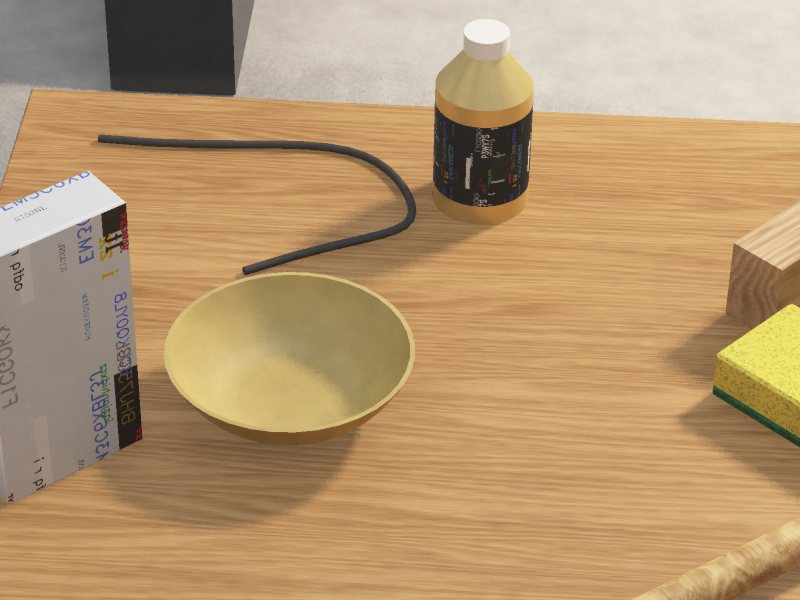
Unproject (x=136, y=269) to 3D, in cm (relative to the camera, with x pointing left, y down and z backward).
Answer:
(17.2, -2.0, -164.1)

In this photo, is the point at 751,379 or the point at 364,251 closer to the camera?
the point at 751,379

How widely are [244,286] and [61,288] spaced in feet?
0.62

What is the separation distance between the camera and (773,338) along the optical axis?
5.056ft

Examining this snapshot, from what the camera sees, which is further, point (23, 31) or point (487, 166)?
point (23, 31)

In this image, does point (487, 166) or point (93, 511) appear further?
point (487, 166)

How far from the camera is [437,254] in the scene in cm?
165.7

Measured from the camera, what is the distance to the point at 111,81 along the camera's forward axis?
3079 millimetres

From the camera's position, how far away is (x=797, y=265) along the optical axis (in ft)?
5.14

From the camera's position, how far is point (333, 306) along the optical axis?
5.150 ft

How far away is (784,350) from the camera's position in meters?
1.53

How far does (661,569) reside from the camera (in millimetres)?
1429

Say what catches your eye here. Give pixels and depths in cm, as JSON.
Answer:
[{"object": "bowl", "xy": [289, 356], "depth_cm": 156.6}]

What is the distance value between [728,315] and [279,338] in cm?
28.9

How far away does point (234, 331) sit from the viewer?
5.128 ft

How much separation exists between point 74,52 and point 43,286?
1803 mm

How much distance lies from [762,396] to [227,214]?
0.40 m

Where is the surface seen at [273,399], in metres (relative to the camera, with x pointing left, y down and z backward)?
(0.077, 0.061, -1.534)
